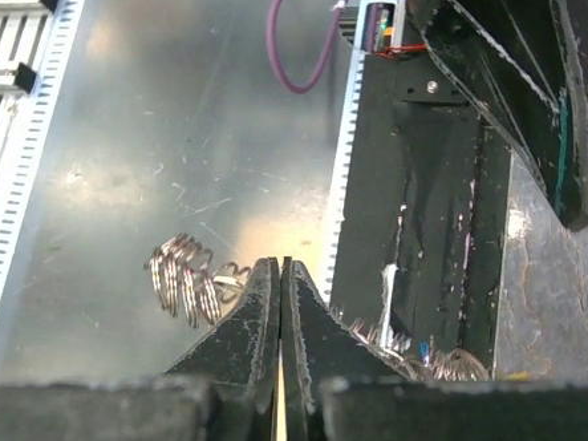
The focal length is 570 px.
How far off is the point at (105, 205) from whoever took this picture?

23.6 in

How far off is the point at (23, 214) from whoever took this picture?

24.6 in

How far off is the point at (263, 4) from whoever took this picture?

24.0 in

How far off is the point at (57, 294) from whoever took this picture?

23.2 in

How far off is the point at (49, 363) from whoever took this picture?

22.6 in

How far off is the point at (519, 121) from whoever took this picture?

6.9 in

